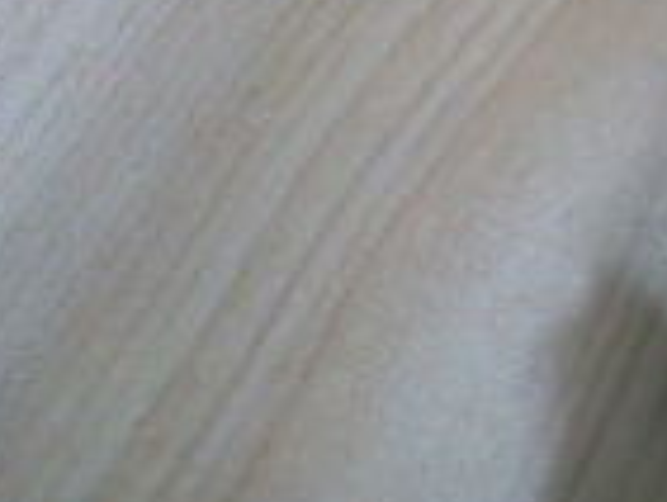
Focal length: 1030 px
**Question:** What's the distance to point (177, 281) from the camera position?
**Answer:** around 9.8 cm

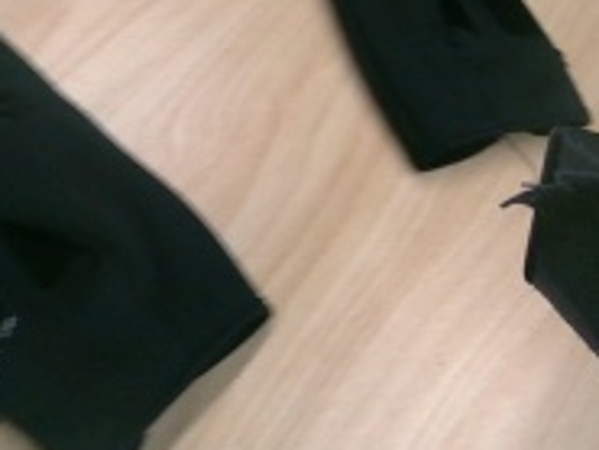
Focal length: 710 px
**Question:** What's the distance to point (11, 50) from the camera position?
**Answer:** around 25.6 cm

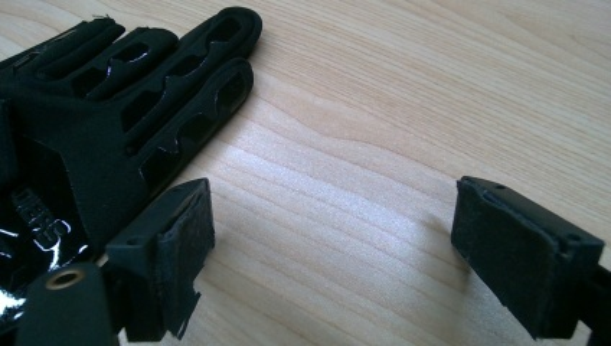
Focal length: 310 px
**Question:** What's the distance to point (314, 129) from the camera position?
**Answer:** around 12.6 cm

